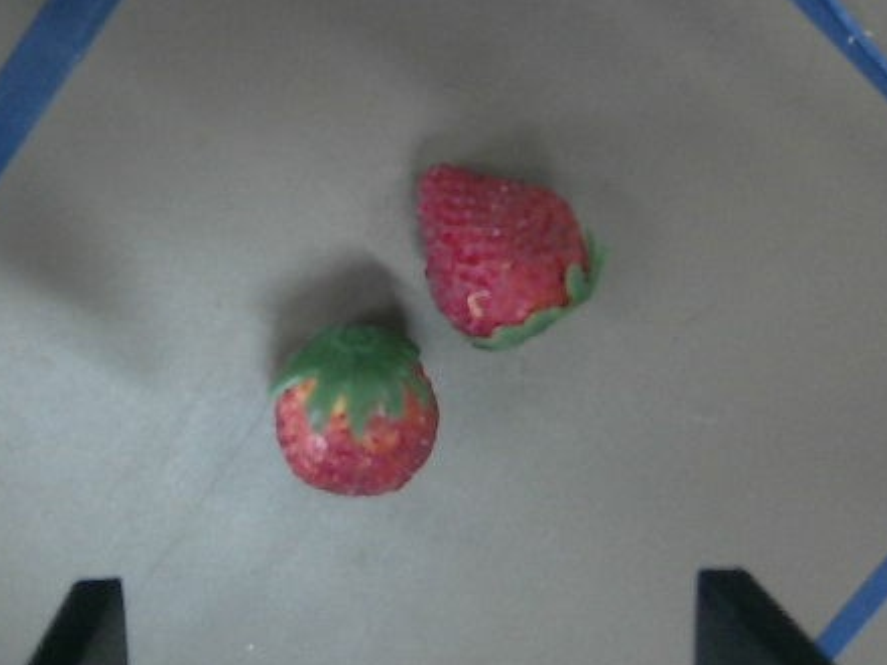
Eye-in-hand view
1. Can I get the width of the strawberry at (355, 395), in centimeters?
2.9
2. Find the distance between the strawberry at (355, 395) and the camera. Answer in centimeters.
16.7
